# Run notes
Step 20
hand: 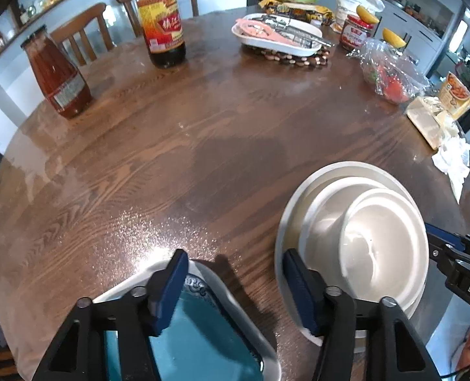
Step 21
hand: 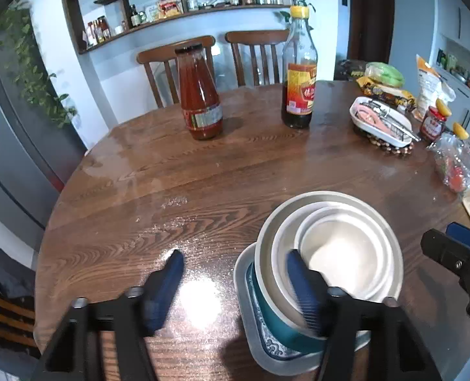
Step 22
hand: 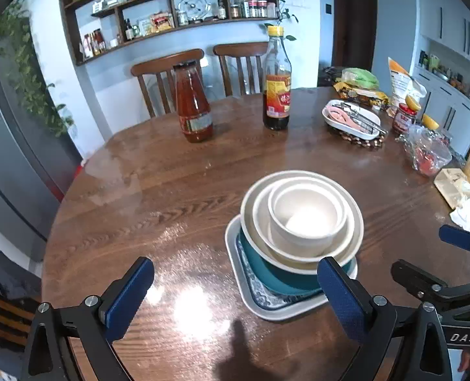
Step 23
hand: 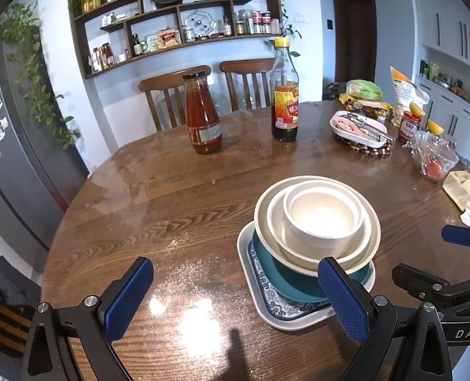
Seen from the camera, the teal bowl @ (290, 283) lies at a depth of 7.6 in.
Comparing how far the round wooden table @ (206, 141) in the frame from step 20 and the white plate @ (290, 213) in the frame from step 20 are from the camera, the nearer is the white plate.
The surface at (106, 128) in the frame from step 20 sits 9.0 in from the camera.
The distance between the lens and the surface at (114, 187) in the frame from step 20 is 7.6 in.
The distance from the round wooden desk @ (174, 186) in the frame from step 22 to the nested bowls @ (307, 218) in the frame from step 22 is 9.5 in.
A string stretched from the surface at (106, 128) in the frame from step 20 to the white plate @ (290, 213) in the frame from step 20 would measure 10.3 in.
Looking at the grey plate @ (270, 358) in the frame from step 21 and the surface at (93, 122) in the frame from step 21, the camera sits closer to the grey plate @ (270, 358) in the frame from step 21.
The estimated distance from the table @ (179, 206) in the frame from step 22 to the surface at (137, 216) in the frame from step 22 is 3.2 in.
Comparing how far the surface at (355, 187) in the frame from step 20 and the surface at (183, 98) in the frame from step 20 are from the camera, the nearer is the surface at (355, 187) in the frame from step 20.
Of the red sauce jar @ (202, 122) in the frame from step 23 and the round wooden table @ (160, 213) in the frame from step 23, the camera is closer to the round wooden table.
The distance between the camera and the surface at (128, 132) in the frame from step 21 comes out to 18.0 in.
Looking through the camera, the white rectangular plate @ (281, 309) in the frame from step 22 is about 7.6 in away.
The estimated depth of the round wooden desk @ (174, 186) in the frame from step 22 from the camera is 14.0 in.
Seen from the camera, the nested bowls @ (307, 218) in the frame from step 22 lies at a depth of 8.7 in.
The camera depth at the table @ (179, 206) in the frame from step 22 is 12.7 in.
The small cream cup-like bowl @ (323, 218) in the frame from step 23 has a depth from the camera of 8.3 in.
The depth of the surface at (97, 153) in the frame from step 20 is 8.4 in.
